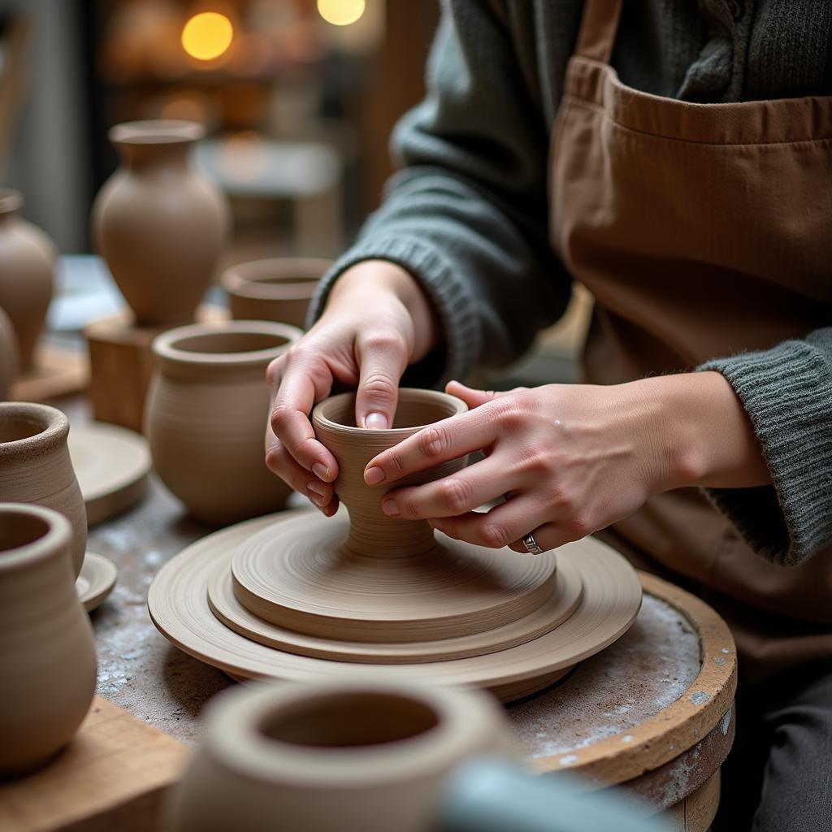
What is the depth value of the small clay bowl at pixel x=274, y=288, in millimetres? Reply in plain English.
1128 millimetres.
What's the distance to the tall ceramic vase at pixel x=159, y=220 from the camera position, in millimetres? Reply in plain English.
It's about 1125 millimetres away.
camera distance: the wooden block at pixel x=126, y=365 less than the small clay cup at pixel x=215, y=417?
Nope.
What depth would a depth sensor at the camera report for the ribbed sweater cuff at pixel x=435, y=288, in millimetres? Reply in plain English.
The depth is 981 millimetres.
From where this photo was taken, how far away is the spot at x=624, y=75, in millimetres? Reply in plain English.
946 millimetres from the camera.
When you look at this picture and think about how far things are from the camera, which would you say is nearer, the spot at x=799, y=41 or the spot at x=504, y=63? Reply in plain English.
The spot at x=799, y=41 is closer.
How far from the camera would you say the spot at x=124, y=537 is, in millimetres? Reply in plain English.
Estimated at 980 millimetres.
